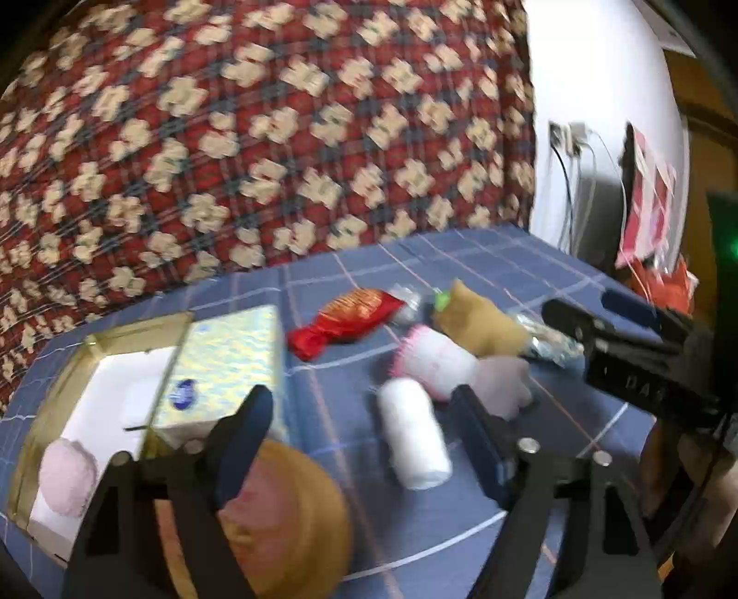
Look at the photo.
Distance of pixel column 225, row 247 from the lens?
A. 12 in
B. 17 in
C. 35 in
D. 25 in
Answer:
B
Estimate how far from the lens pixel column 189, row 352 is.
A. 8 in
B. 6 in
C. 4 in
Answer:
A
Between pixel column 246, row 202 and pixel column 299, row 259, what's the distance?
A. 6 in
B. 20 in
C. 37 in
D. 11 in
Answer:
A
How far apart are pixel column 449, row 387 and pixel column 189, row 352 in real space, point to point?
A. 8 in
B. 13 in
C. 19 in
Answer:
A
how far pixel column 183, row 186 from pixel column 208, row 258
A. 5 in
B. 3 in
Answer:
A
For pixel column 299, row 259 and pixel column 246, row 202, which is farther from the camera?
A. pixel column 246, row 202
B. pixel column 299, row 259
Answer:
B
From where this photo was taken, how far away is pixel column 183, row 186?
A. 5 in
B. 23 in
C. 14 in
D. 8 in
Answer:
C
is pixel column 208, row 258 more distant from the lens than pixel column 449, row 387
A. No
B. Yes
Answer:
B
